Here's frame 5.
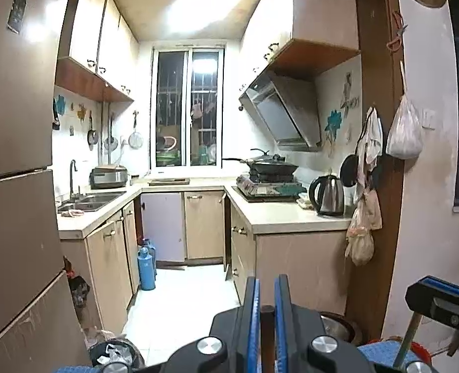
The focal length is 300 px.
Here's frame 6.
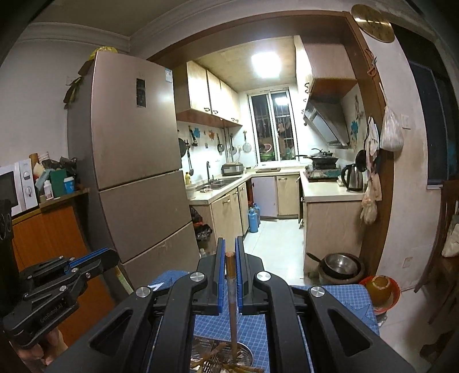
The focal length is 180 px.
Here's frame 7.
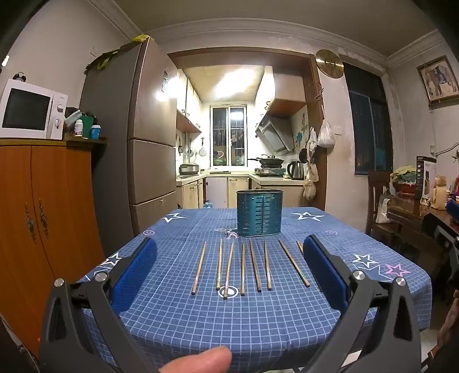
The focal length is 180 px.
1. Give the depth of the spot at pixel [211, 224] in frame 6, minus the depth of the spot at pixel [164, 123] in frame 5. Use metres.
-1.65
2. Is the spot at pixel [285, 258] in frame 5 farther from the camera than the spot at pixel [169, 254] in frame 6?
yes
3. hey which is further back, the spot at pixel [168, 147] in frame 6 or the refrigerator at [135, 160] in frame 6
spot at pixel [168, 147] in frame 6
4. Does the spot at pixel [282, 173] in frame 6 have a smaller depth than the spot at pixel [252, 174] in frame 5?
no
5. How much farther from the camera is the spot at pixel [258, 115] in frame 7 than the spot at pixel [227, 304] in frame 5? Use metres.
0.75
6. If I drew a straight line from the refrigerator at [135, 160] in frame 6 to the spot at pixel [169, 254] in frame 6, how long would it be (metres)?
0.54
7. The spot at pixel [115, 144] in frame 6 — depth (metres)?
0.65
